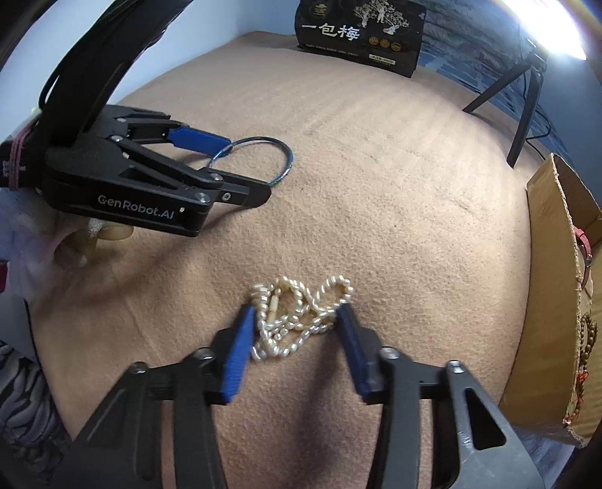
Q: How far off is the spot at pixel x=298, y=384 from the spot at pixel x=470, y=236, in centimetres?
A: ~15 cm.
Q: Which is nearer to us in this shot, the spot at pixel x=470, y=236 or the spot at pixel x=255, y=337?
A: The spot at pixel x=255, y=337.
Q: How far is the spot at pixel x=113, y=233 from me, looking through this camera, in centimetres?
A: ~12 cm.
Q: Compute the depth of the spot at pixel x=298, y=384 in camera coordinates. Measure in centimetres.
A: ~10 cm.
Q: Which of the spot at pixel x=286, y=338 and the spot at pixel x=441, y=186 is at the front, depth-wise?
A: The spot at pixel x=286, y=338.
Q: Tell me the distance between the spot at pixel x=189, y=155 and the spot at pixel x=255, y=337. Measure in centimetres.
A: ~17 cm.
